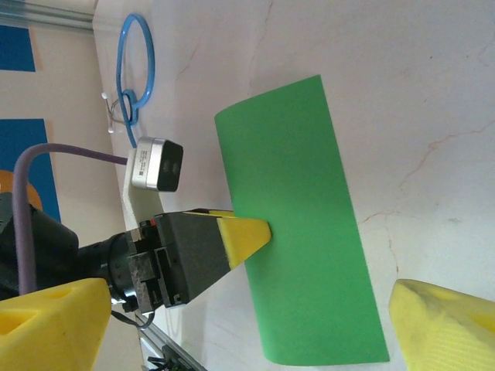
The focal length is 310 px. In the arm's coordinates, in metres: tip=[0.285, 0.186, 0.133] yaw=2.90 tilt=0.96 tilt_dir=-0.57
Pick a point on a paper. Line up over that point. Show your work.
Paper: pixel (298, 233)
Where the gripper would land: (430, 221)
Gap right in the image ≈ -0.087 m
Gap up in the image ≈ -0.031 m
Image right, in the arm's axes = (cos(yaw), sin(yaw)) = (cos(2.90), sin(2.90)) = (-0.971, 0.239)
Image up, in the arm's axes = (-sin(yaw), cos(yaw)) = (-0.239, -0.971)
Move = gap right × image right + gap up × image up = -0.087 × (-0.971, 0.239) + (-0.031) × (-0.239, -0.971) = (0.092, 0.009) m
Goal = tip + move = (0.285, 0.186) + (0.092, 0.009) = (0.377, 0.195) m
Length of the move = √(0.092² + 0.009²) = 0.092 m
Lined up already (within 0.02 m)? 0.092 ≥ 0.02, so no
